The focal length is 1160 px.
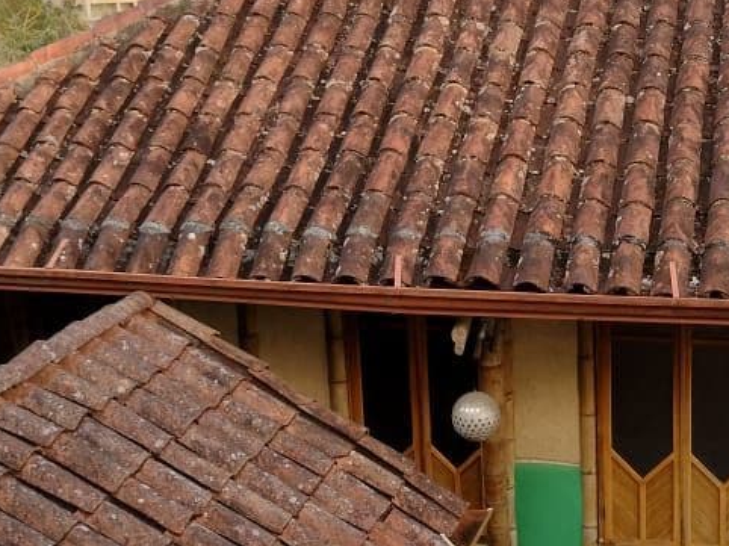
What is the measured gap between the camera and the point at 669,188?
6119 mm

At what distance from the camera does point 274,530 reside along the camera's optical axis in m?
4.89

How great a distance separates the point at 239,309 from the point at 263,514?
2848mm

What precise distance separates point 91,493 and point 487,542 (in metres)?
3.20

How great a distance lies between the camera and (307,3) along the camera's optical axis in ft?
25.8

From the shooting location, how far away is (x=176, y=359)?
579 cm

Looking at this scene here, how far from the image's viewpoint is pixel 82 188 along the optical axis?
7.23 m

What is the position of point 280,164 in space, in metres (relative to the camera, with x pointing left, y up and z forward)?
(0.47, 0.64, 6.95)

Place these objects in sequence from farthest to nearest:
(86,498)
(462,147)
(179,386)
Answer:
(462,147), (179,386), (86,498)

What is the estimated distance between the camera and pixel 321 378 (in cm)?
770

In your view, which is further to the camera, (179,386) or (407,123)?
(407,123)

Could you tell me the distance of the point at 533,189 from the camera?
6395 mm

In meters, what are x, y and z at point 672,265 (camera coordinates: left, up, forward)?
(-1.55, 0.04, 5.71)

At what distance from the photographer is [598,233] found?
6016 mm

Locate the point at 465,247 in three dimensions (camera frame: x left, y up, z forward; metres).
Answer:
(-0.54, 0.14, 6.17)

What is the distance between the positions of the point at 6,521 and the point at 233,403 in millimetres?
1378

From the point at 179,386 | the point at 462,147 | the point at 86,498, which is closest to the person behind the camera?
the point at 86,498

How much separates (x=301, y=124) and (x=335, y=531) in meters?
2.95

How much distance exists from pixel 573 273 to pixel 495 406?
1.17m

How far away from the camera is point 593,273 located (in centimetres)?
585

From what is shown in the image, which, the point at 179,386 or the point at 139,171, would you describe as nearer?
the point at 179,386

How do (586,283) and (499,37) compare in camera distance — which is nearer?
(586,283)

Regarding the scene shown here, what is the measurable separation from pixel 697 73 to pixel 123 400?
12.2 ft
